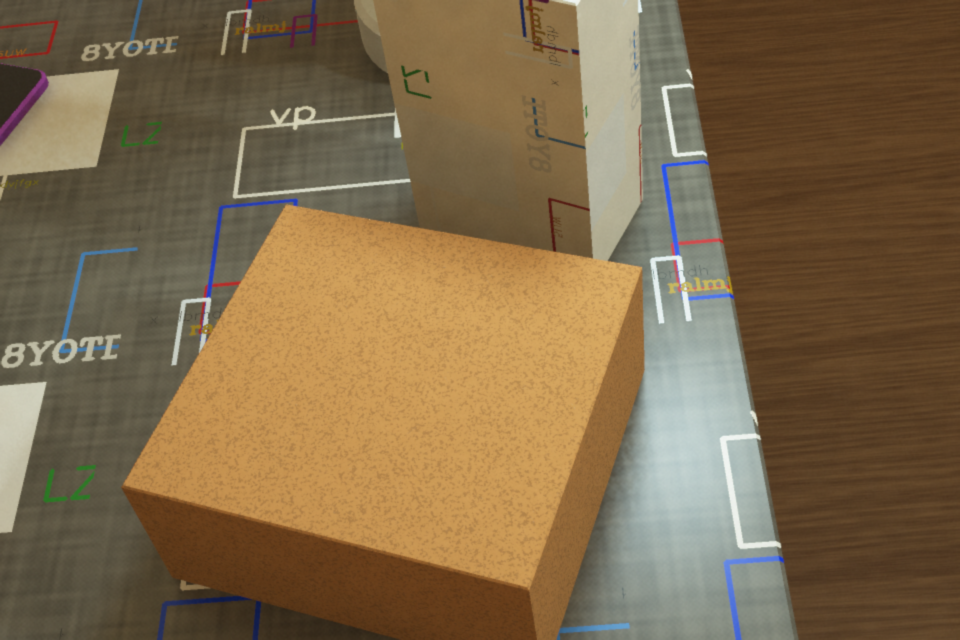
From the lens, the surface at x=545, y=372 is about 54.6 centimetres away.
The surface at x=854, y=128 lies at roughly 175.8 centimetres from the camera.
The camera depth at the box seen at x=398, y=429 is 53.6 centimetres.
The surface at x=667, y=89 appears at a camera distance of 75.7 centimetres.
The picture puts the surface at x=291, y=192 at a depth of 73.7 centimetres.
Of the surface at x=695, y=384 and the surface at x=408, y=550, the one farther from the camera is the surface at x=695, y=384.
The z-distance from the camera to the surface at x=456, y=491 is 51.4 centimetres.
The vector from the surface at x=854, y=128 to the surface at x=408, y=550 has a length of 139.9 centimetres.
